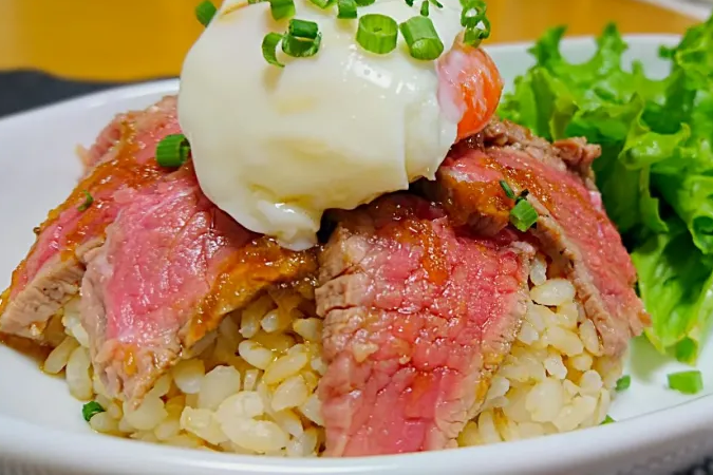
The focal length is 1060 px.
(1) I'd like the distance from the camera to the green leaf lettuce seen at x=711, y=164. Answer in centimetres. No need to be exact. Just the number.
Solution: 27
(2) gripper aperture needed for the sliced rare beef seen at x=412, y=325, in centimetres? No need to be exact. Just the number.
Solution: 4
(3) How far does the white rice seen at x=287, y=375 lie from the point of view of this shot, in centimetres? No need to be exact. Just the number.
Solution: 20
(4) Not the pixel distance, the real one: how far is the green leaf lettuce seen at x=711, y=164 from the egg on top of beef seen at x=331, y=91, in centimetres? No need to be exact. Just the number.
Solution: 11
